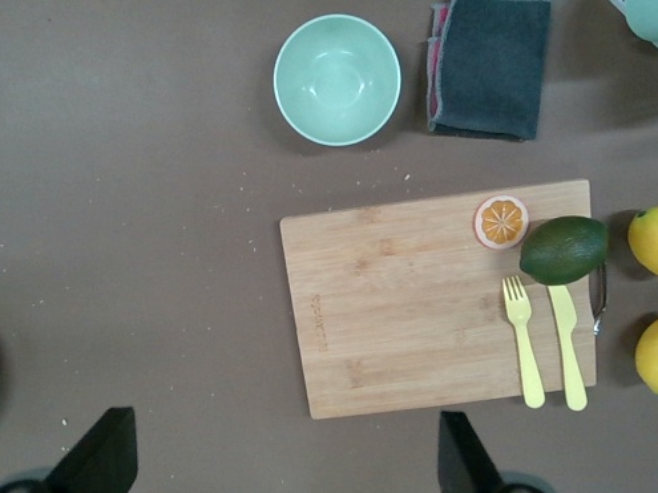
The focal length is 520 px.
the cutting board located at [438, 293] offset left or right of the gripper = Right 136 mm.
the cutting board distance from viewpoint = 561 mm.
